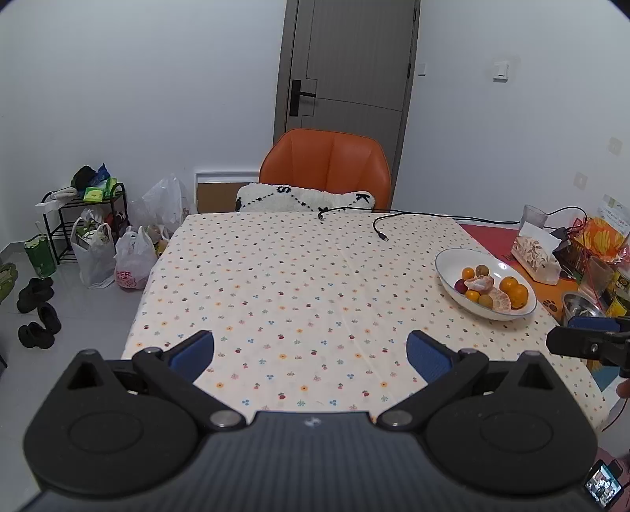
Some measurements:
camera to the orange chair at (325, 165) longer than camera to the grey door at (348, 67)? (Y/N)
N
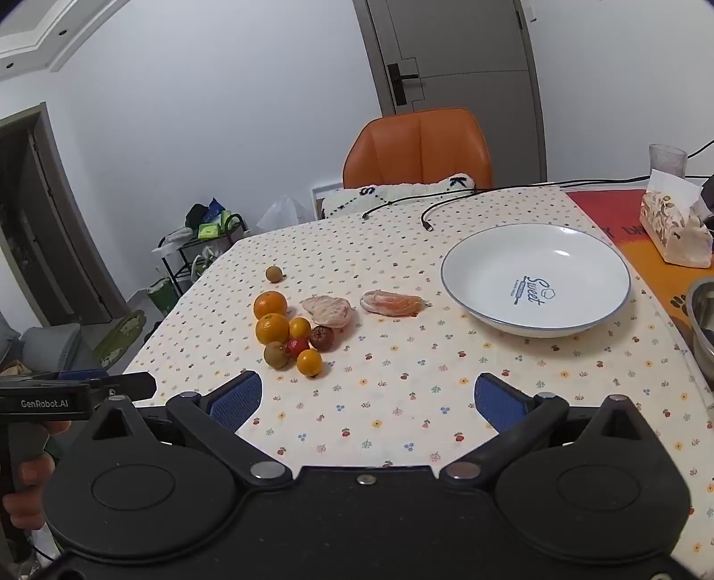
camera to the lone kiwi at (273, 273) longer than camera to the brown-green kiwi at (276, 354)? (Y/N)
Y
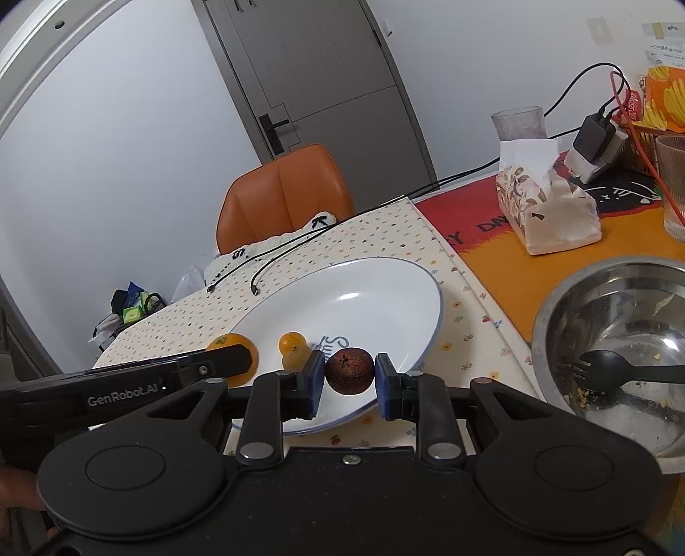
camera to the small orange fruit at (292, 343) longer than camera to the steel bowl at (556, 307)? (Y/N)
Y
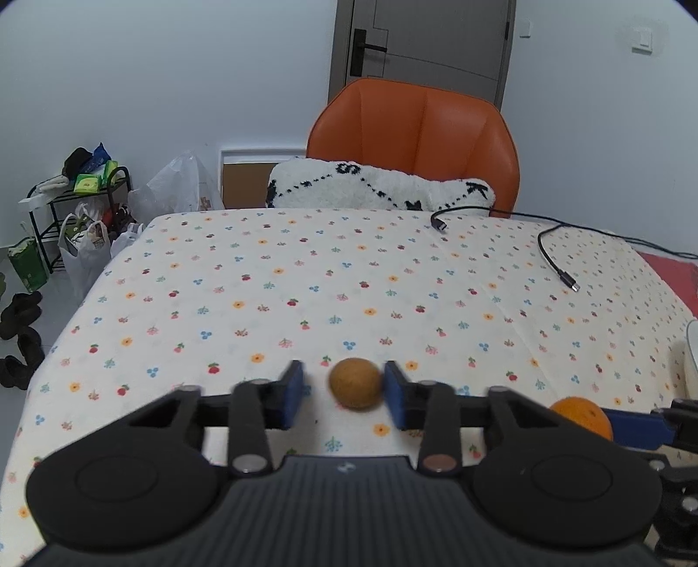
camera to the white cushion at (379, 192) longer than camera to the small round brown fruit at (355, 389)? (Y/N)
Y
